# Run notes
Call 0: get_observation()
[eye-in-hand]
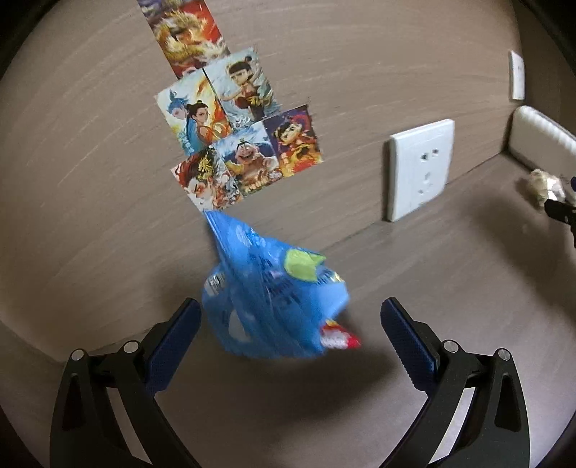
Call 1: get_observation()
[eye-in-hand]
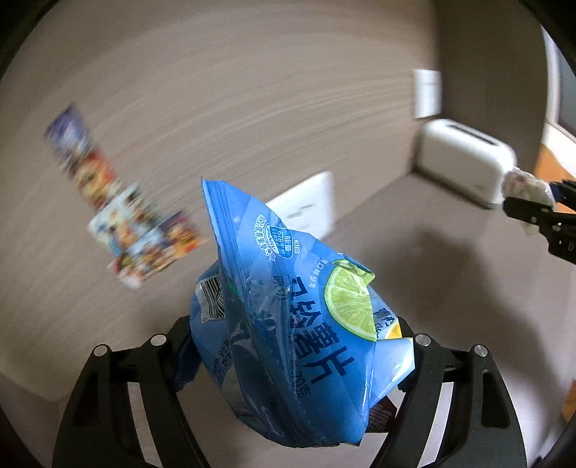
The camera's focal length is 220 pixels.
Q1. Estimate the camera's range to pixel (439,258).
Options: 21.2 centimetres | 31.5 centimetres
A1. 21.2 centimetres

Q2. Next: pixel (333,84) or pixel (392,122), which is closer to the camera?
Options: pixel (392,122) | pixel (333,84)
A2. pixel (333,84)

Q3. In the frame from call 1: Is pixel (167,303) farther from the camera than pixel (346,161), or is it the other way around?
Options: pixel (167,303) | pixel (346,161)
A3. pixel (346,161)

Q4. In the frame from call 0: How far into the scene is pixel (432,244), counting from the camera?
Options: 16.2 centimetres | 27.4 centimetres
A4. 16.2 centimetres

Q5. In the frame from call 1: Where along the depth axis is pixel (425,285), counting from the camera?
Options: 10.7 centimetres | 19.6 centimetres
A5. 19.6 centimetres

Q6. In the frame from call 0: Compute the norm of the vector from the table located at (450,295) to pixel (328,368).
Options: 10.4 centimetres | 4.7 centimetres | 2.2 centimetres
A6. 10.4 centimetres

